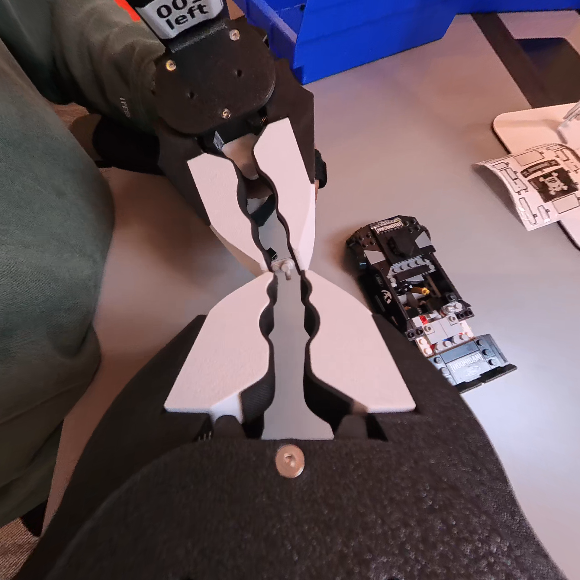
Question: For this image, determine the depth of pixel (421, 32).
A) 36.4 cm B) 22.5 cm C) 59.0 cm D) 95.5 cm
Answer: A) 36.4 cm

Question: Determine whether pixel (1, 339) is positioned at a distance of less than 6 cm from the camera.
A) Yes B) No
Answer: B) No

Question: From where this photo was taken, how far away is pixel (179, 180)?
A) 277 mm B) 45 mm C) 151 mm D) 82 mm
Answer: C) 151 mm

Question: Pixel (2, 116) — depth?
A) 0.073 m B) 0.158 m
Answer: B) 0.158 m

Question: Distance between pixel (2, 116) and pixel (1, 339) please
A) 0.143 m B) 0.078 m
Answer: A) 0.143 m

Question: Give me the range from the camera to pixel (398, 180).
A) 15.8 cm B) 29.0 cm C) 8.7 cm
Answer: B) 29.0 cm

